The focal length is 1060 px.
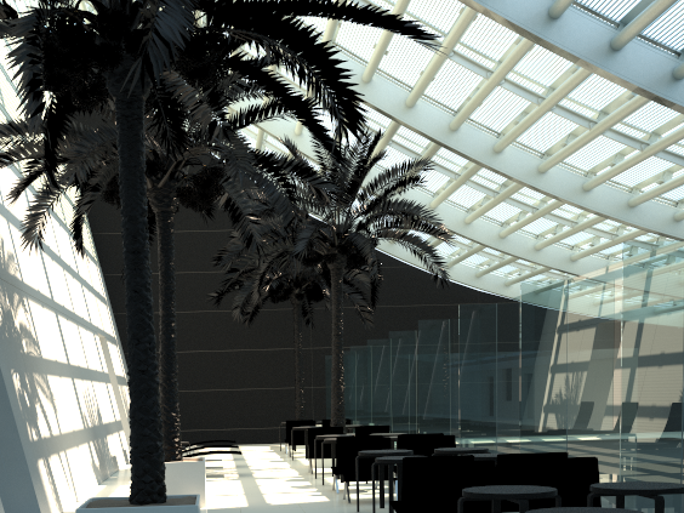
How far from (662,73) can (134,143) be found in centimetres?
933

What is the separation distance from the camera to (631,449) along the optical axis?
876cm

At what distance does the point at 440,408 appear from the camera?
56.5ft

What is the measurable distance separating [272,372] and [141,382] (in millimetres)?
24813

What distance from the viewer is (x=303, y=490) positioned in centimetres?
1652

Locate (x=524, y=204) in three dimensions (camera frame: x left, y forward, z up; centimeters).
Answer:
(-406, 2526, 107)

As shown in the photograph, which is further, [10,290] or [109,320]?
[109,320]

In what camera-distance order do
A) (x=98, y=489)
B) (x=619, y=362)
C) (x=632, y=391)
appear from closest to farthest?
1. (x=632, y=391)
2. (x=619, y=362)
3. (x=98, y=489)

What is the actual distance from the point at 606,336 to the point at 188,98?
4.73 metres

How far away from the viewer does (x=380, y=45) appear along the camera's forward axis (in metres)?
19.9

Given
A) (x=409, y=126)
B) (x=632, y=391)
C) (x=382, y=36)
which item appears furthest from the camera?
(x=409, y=126)

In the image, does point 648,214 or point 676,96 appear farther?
point 648,214

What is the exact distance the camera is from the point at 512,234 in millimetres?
28175

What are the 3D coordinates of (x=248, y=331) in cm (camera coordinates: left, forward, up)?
(294, 3367, -229)

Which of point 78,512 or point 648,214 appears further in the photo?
point 648,214

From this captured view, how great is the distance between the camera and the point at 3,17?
8.97 m

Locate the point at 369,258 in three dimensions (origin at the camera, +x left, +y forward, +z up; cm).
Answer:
(-51, 2077, -7)

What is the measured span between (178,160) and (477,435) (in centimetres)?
549

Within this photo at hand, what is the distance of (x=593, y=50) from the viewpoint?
52.6 feet

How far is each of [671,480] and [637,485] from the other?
1.00 metres

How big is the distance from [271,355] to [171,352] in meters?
19.0

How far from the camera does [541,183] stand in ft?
72.4

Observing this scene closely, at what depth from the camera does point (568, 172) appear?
2215cm
